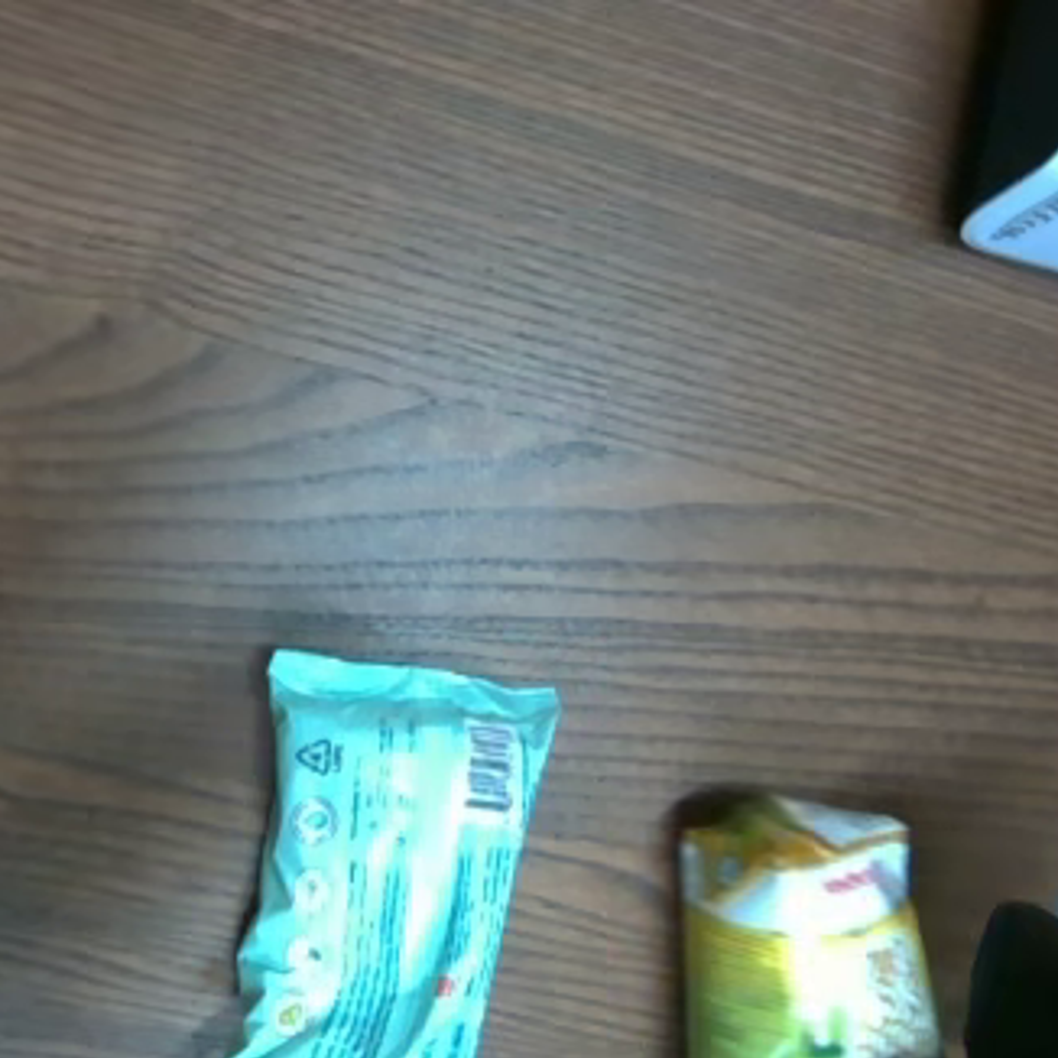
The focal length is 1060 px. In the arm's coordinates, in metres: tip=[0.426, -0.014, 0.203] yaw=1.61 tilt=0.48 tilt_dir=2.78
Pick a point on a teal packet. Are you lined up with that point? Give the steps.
Teal packet: at (410, 744)
Where the gripper would land: (251, 695)
Offset right in the picture ≈ 0.042 m
Offset up in the picture ≈ -0.011 m
Picture right, in the arm's axes = (cos(yaw), sin(yaw)) = (cos(1.61), sin(1.61)) = (-0.039, 0.999)
Picture up, in the arm's axes = (-sin(yaw), cos(yaw)) = (-0.999, -0.039)
Move = offset right × picture right + offset up × picture up = 0.042 × (-0.039, 0.999) + (-0.011) × (-0.999, -0.039) = (0.009, 0.042) m
New position = tip + move = (0.426, -0.014) + (0.009, 0.042) = (0.435, 0.028) m
Distance to move = √(0.009² + 0.042²) = 0.043 m
Lined up (within 0.02 m)? 0.043 ≥ 0.02, so no
